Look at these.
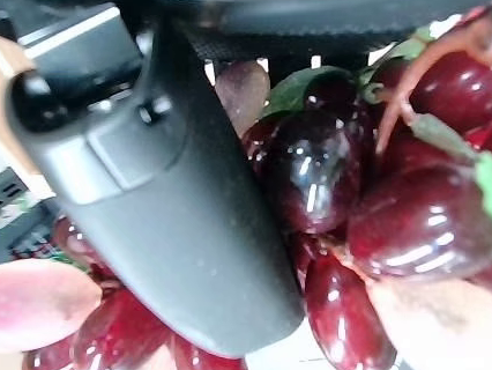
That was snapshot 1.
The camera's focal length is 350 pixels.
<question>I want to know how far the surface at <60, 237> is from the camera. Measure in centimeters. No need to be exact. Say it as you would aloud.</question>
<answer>ten centimetres</answer>
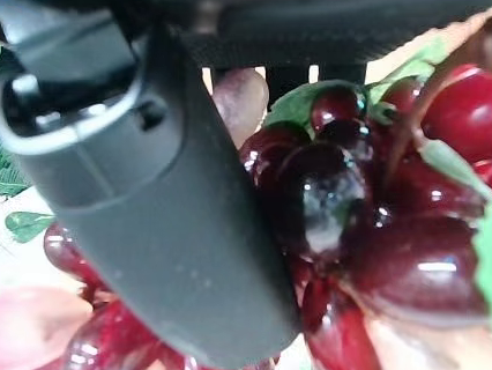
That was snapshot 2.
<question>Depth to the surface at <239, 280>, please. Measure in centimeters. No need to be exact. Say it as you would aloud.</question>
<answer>seven centimetres</answer>
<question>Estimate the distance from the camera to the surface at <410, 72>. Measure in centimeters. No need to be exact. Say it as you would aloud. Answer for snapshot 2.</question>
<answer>ten centimetres</answer>
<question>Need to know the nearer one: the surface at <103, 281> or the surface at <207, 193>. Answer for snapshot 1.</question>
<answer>the surface at <207, 193></answer>
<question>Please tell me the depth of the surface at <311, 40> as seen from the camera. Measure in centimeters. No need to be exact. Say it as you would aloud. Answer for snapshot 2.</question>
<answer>seven centimetres</answer>
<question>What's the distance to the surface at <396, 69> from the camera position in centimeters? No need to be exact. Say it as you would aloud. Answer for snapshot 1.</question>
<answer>nine centimetres</answer>
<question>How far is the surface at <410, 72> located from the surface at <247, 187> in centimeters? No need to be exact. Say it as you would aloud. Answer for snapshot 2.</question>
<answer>seven centimetres</answer>
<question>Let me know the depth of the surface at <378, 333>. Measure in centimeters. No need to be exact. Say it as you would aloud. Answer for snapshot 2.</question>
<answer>eight centimetres</answer>
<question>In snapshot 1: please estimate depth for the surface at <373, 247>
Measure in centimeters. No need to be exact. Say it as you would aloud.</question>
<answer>eight centimetres</answer>
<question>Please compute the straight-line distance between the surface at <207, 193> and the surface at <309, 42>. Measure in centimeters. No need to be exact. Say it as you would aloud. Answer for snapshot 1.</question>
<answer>four centimetres</answer>
